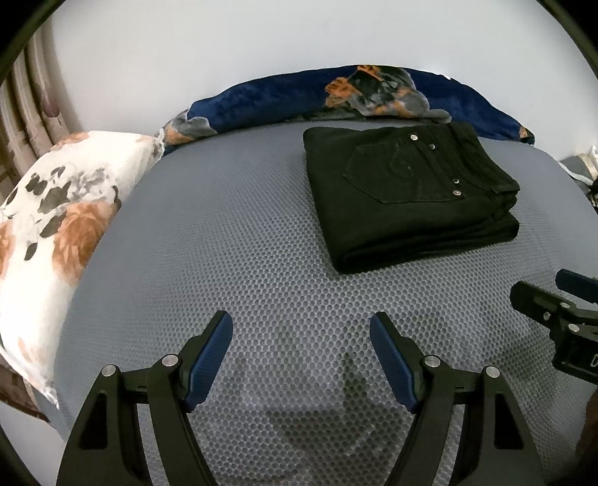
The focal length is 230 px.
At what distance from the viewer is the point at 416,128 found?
268 millimetres

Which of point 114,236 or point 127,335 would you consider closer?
point 127,335

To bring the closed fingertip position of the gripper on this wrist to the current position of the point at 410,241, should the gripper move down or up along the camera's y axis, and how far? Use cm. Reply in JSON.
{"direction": "up", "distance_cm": 4.5}

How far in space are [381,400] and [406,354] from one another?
96 mm

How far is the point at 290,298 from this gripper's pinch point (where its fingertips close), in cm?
7.0

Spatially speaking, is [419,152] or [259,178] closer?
[419,152]

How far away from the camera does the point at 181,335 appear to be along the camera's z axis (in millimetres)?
187

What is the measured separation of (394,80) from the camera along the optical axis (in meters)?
0.35

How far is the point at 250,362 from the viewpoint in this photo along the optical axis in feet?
0.56

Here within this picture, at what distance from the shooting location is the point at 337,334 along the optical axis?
174 millimetres

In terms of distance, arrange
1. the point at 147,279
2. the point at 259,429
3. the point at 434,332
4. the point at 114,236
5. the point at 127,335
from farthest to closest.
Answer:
the point at 114,236
the point at 147,279
the point at 127,335
the point at 434,332
the point at 259,429

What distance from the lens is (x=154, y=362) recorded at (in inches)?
6.77

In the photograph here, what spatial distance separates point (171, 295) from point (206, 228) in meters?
0.10

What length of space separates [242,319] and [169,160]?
1.444 ft

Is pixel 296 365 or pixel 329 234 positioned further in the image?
pixel 329 234

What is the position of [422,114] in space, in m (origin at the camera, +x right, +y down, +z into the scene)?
(0.269, -0.299, 0.378)

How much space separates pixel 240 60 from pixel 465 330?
64.7 centimetres

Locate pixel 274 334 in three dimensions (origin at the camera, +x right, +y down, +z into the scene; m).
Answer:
(-0.020, 0.067, 0.182)

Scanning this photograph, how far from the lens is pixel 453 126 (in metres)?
0.24

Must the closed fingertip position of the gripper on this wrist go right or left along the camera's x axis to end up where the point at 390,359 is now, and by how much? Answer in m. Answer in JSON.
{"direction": "right", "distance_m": 0.038}

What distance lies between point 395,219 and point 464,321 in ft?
0.38

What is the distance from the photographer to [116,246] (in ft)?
0.93

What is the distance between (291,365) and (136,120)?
2.509 ft

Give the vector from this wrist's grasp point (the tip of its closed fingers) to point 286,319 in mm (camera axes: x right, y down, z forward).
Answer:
(-10, 21, 57)

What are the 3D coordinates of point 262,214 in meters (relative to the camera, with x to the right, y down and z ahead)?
(-0.044, -0.046, 0.270)

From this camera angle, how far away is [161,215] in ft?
1.00

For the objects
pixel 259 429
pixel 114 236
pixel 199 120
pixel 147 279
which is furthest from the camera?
pixel 199 120
